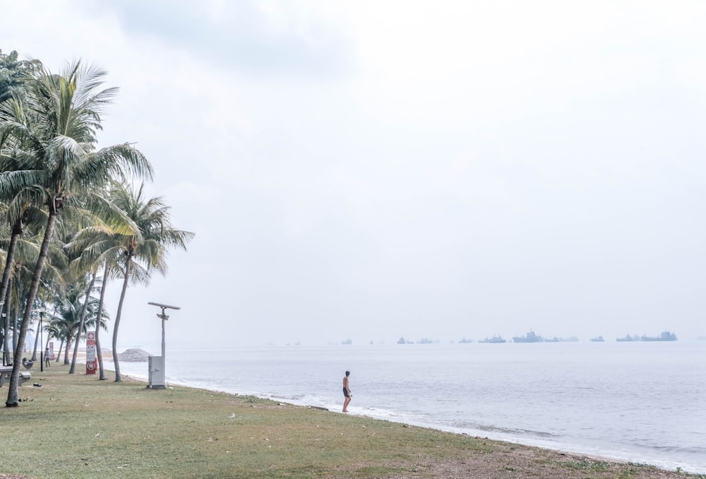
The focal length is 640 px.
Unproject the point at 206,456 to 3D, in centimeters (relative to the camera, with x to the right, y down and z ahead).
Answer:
(-233, 345, 1024)

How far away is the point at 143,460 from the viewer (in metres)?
9.91

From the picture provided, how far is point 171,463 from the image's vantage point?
962 centimetres

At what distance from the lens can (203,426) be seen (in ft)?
45.5

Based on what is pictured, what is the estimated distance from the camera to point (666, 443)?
69.8 feet

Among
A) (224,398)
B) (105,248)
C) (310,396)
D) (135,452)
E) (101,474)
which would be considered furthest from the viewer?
(310,396)

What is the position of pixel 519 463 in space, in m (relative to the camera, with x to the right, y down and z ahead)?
(2.76, 3.71, 10.69)

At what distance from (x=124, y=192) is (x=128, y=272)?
12.0ft

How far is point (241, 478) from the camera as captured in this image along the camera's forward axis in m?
8.64

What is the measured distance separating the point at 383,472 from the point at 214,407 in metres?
10.3

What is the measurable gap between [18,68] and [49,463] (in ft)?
52.4

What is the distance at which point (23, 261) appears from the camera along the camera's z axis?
28.6m

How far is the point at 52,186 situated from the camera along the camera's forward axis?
54.9 feet

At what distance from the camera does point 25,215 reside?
19.1 meters

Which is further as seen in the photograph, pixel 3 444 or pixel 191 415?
pixel 191 415

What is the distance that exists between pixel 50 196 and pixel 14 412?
5.52 m

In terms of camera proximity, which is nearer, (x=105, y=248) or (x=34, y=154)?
(x=34, y=154)

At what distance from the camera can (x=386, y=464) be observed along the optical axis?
32.3 ft

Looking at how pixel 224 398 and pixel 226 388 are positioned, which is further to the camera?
pixel 226 388

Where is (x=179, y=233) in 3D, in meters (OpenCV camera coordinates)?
(-8.50, -0.29, 31.56)

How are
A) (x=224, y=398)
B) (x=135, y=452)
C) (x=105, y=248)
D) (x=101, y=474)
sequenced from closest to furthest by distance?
1. (x=101, y=474)
2. (x=135, y=452)
3. (x=224, y=398)
4. (x=105, y=248)

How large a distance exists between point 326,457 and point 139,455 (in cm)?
300

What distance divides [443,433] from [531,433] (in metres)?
8.60
